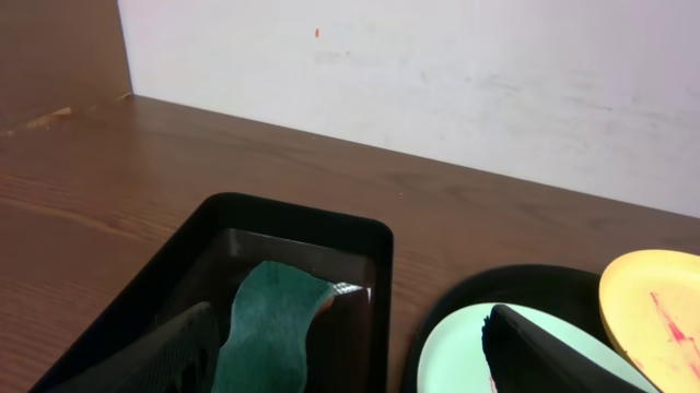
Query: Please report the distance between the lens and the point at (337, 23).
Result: 52.5 centimetres
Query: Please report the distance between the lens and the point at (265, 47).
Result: 56.3 centimetres
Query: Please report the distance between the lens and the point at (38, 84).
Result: 50.5 centimetres
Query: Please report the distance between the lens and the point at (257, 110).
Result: 62.0 centimetres
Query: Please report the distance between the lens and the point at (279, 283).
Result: 28.0 centimetres
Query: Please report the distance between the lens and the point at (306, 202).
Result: 44.2 centimetres
